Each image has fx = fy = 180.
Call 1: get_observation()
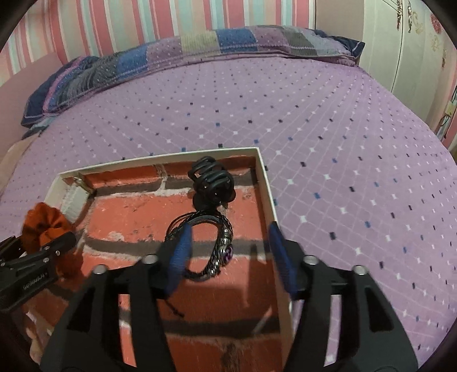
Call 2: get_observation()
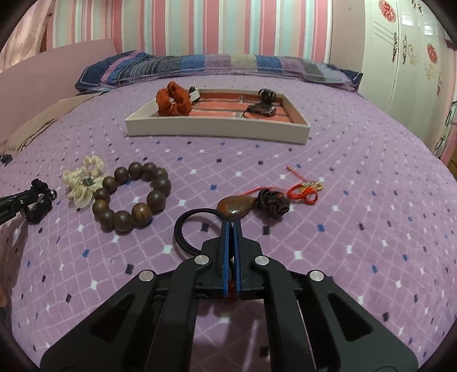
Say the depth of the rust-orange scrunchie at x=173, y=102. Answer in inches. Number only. 13.5
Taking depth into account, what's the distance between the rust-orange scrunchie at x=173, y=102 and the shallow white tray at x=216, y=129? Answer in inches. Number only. 5.9
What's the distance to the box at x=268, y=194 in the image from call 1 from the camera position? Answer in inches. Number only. 6.1
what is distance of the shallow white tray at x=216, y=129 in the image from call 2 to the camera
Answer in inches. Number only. 10.9
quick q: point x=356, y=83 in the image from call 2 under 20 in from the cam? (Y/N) N
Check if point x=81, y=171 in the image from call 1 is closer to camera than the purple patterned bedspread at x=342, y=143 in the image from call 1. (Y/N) Y
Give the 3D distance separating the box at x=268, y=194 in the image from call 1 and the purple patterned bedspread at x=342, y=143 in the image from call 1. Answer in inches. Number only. 7.4
